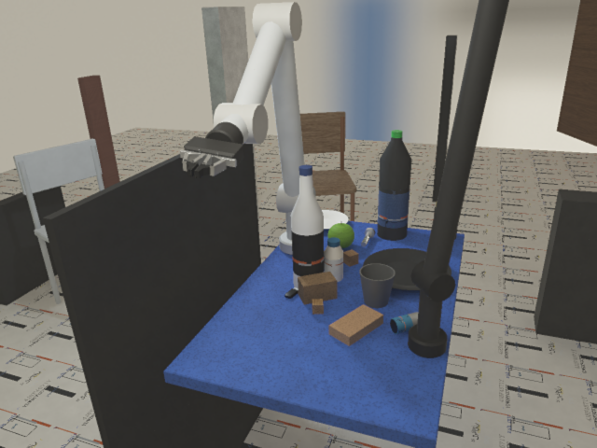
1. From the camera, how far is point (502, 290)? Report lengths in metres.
2.68m.
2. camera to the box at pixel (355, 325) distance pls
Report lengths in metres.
0.99m.
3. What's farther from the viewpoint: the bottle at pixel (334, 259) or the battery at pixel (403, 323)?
The bottle.
